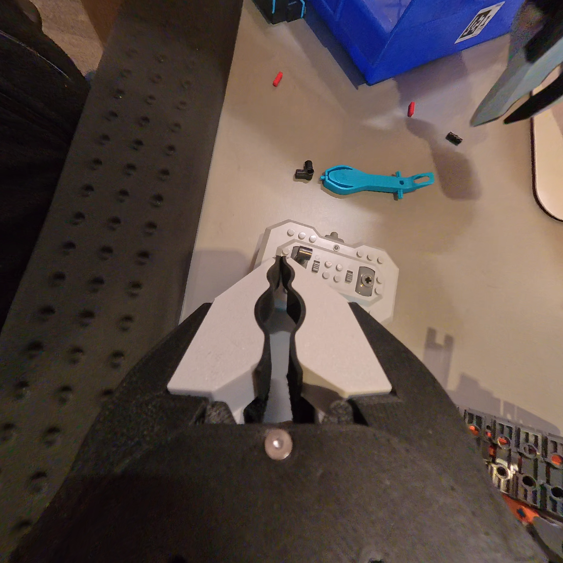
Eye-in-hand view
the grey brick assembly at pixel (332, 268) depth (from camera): 16.2 centimeters.
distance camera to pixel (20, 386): 13.5 centimeters.
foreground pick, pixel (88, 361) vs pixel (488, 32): Pixel (88, 361).
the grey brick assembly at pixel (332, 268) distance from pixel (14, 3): 26.1 centimeters.
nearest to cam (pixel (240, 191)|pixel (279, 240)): Pixel (279, 240).
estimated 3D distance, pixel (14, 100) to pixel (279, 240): 18.1 centimeters.
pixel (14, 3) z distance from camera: 14.8 centimeters.
